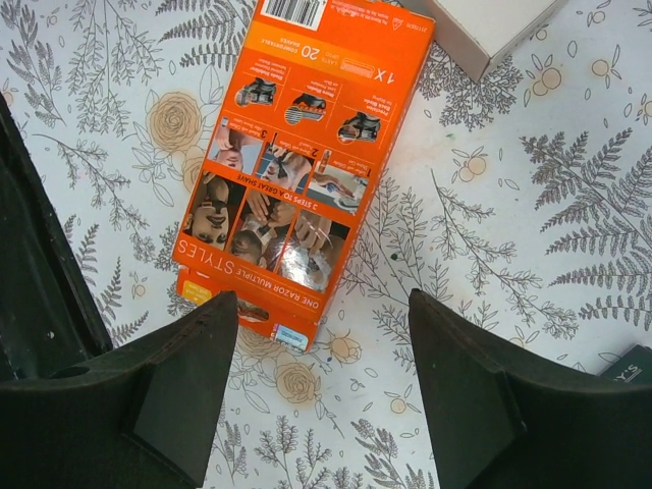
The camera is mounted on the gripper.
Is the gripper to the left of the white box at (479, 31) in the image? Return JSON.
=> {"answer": true}
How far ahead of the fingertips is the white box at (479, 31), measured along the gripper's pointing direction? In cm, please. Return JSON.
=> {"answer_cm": 12.3}
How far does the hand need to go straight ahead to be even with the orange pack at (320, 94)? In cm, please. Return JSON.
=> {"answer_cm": 12.3}
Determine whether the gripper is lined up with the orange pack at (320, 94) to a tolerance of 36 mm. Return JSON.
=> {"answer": true}
